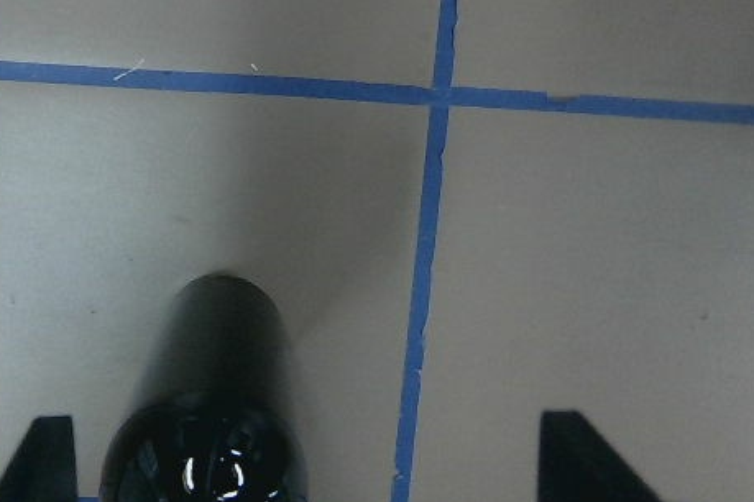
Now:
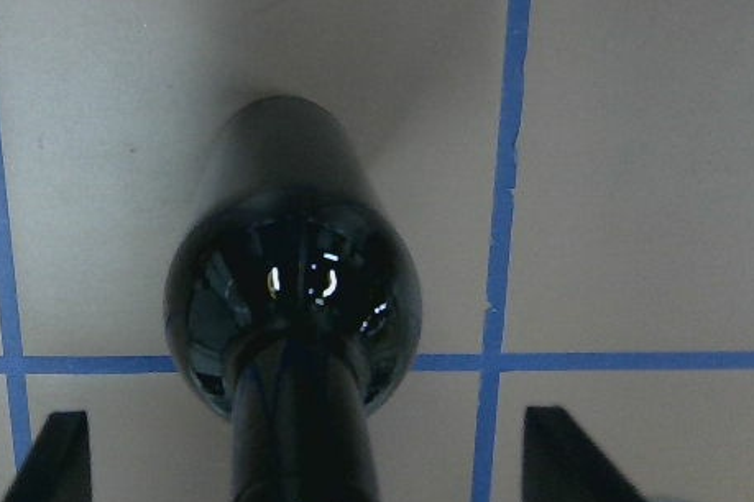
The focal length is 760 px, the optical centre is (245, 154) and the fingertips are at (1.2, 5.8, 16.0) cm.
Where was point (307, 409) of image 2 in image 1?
out of view
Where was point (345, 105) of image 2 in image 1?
[279, 287]
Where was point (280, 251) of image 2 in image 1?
[196, 447]
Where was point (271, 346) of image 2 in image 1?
out of view
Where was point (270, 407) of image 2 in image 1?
out of view
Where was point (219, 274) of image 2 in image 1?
[147, 458]
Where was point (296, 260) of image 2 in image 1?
[208, 456]
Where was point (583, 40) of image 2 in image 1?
[482, 248]
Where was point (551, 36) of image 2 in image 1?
[455, 243]
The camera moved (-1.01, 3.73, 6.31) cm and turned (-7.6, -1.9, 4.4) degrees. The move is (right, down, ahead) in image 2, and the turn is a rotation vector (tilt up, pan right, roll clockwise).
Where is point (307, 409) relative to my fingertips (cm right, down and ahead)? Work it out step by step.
Match in image 1: out of view, so can't triangulate
Depth by eye ≈ 14.9 cm
Right of the camera = (x - centre x) × depth / focal length = (307 - 245) × 14.9 / 760 = 1.2 cm
Down from the camera = (y - centre y) × depth / focal length = (409 - 154) × 14.9 / 760 = 5.0 cm
From the fingertips = (right, down, depth) - fingertips = (1.2, 5.0, 14.9) - (1.2, 5.8, 16.0) = (0.0, -0.8, -1.1) cm
Would the fingertips close on that exact spot? yes
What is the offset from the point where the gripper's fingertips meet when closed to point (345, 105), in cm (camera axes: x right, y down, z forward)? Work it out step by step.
Match in image 1: (279, 287)
Lens distortion: small
Corrected for the turn = (279, 287) rotated by (7.6, 1.9, -4.4) degrees = (310, 181)
Shift in y = 181 - 105 = 76 px
Pixels from centre = 181 - 154 = 27 px
Depth = (focal length × move down - pixels from centre × move ahead) / shift = (760 × 3.73 - 27 × 6.31) / 76 = (2834.8 - 170.37) / 76 = 2664.43 / 76 = 35.1 cm
Right of the camera = (x - centre x) × depth / focal length = (345 - 245) × 35.1 / 760 = 4.6 cm
Down from the camera = (y - centre y) × depth / focal length = (105 - 154) × 35.1 / 760 = -2.3 cm
From the fingertips = (right, down, depth) - fingertips = (4.6, -2.3, 35.1) - (1.2, 5.8, 16.0) = (3.4, -8.1, 19.1) cm
Would the fingertips close on that exact spot? no
